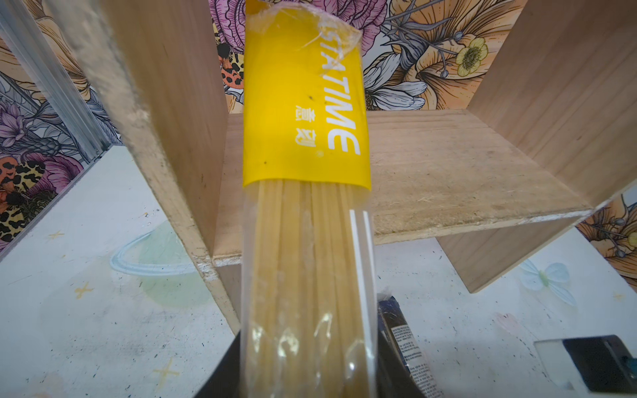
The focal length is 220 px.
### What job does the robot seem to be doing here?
Placing a noodle pack on a shelf

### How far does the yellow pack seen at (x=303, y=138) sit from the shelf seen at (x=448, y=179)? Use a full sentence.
Going straight from the shelf seen at (x=448, y=179) to the yellow pack seen at (x=303, y=138) covers 217 millimeters.

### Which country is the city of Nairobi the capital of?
Nairobi is the capital of Kenya.

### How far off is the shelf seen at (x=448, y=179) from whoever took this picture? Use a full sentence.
Relative to the camera, the shelf seen at (x=448, y=179) sits at a depth of 244 millimeters.

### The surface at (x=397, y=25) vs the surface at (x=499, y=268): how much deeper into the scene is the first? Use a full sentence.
With the surface at (x=499, y=268) set to zero depth, the surface at (x=397, y=25) sits at 90 millimeters.

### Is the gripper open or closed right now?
It looks closed around the item it is holding.

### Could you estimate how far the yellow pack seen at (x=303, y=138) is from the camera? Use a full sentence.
The yellow pack seen at (x=303, y=138) sits 91 millimeters from the camera.

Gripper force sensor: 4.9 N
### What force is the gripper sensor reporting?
4.9 N

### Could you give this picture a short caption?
Noodle pack by a wooden shelf

